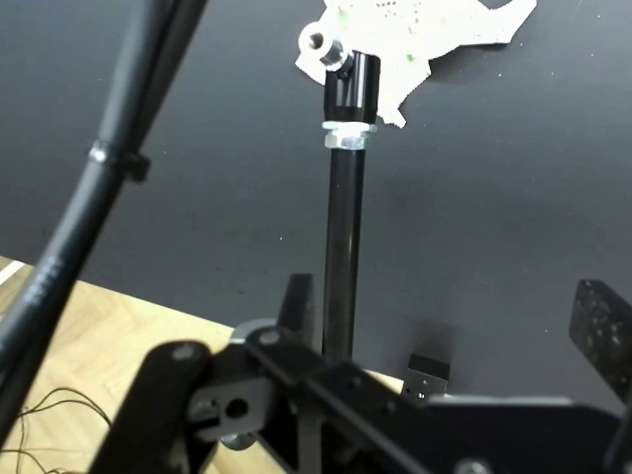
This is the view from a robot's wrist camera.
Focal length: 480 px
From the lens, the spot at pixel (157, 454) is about 8.2 centimetres away.
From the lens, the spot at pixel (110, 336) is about 170.7 centimetres away.
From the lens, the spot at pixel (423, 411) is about 8.2 centimetres away.
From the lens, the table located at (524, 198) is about 45.8 centimetres away.
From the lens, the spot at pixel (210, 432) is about 11.5 centimetres away.
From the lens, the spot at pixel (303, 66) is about 49.6 centimetres away.
